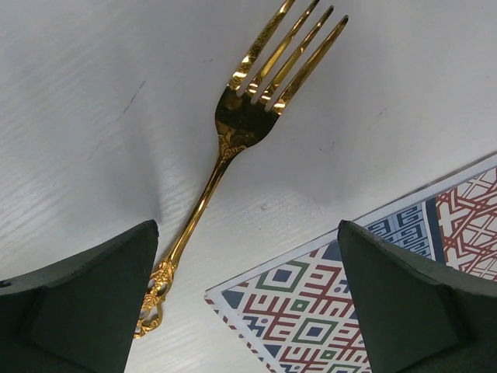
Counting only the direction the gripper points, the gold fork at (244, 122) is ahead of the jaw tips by 3 centimeters.
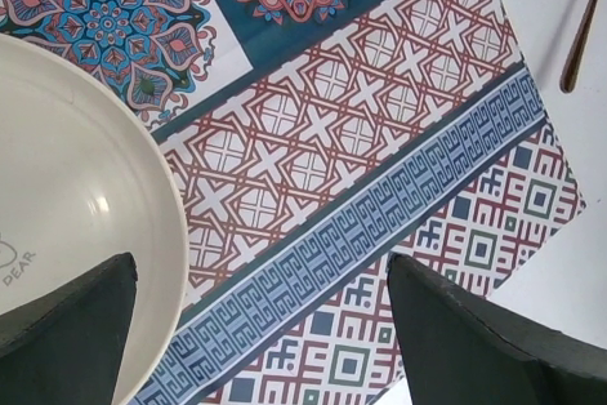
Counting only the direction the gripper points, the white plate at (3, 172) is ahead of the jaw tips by 8 centimeters.
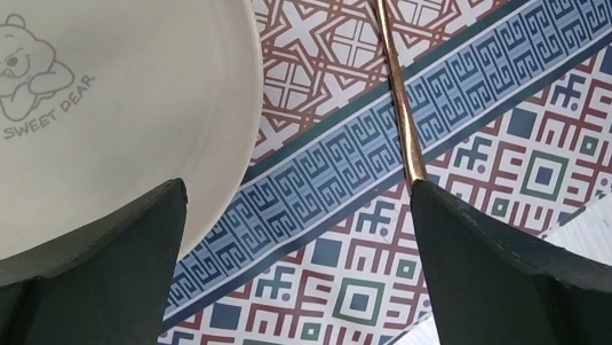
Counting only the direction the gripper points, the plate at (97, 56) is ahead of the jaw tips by 7 centimeters.
